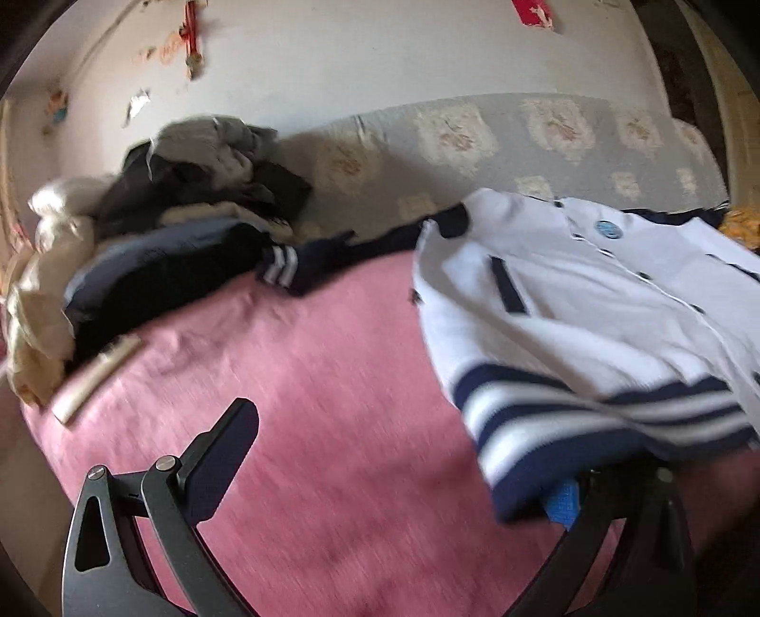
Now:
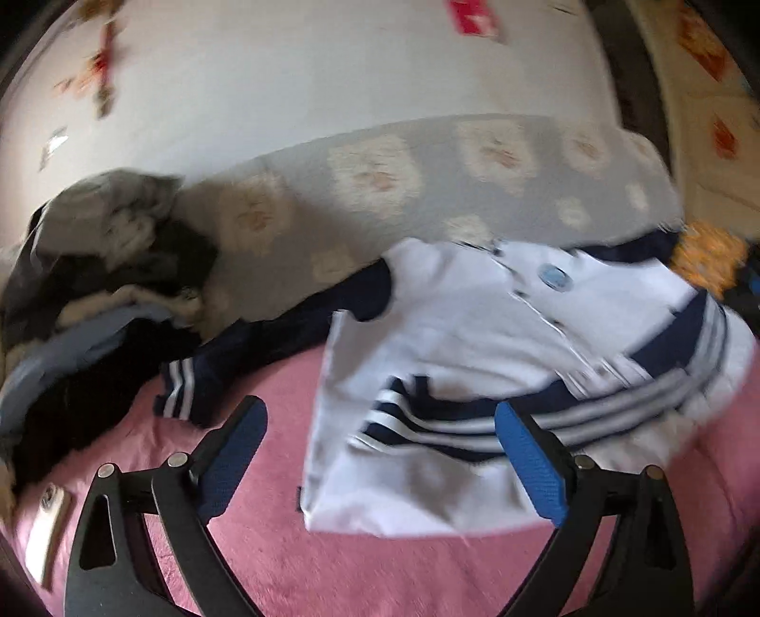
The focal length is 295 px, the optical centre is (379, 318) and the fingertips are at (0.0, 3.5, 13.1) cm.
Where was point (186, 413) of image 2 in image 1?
[288, 281]
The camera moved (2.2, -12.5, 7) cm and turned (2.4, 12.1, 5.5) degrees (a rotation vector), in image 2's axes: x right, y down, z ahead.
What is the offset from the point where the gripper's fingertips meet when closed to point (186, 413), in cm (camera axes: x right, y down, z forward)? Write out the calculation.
Match in image 1: (288, 281)
Lens distortion: too large to triangulate
Depth by eye ≈ 26.9 cm
Right of the camera ≈ -21.9 cm
Down from the camera ≈ 10.8 cm
From the fingertips = (right, down, depth) − fingertips = (-21.9, 10.8, 26.9) − (0.0, 3.5, 13.1) = (-21.9, 7.3, 13.8) cm
Between the fingers? no
